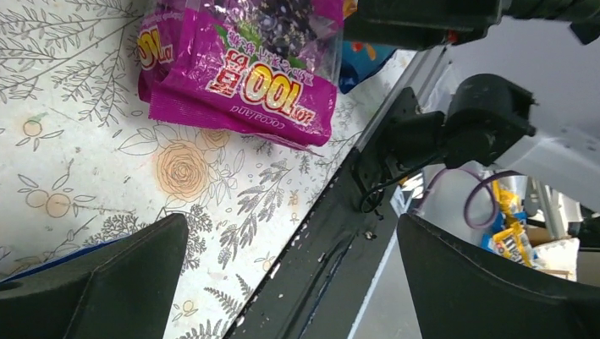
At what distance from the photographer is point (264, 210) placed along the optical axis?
0.298 metres

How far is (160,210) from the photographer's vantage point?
23.3 cm

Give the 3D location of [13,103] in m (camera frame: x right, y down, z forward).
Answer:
(-0.145, -0.033, 0.182)

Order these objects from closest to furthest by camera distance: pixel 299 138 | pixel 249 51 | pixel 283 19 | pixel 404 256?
pixel 404 256 → pixel 249 51 → pixel 283 19 → pixel 299 138

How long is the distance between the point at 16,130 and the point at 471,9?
0.257m

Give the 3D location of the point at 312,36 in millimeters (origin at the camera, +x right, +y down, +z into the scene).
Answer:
(9, -96, 262)

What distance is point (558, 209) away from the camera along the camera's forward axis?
1.179m

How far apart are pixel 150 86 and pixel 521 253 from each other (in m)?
0.766

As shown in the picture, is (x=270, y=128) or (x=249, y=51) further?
(x=270, y=128)

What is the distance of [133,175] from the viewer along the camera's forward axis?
0.223m

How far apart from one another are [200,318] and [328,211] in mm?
160

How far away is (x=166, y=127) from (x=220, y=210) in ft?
0.230

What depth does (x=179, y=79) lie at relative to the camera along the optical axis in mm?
200

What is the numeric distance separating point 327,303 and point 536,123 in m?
0.269

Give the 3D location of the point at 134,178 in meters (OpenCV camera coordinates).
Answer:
(-0.102, 0.006, 0.223)

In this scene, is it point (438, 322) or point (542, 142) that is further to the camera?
point (542, 142)

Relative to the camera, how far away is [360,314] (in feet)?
1.233

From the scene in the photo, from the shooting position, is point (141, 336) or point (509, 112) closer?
point (141, 336)

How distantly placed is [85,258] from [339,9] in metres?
0.261

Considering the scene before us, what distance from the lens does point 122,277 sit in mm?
93

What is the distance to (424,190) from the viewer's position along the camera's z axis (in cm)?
52.0

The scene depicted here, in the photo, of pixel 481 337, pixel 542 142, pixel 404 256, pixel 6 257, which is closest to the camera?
pixel 481 337

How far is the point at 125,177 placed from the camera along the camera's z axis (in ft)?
0.719
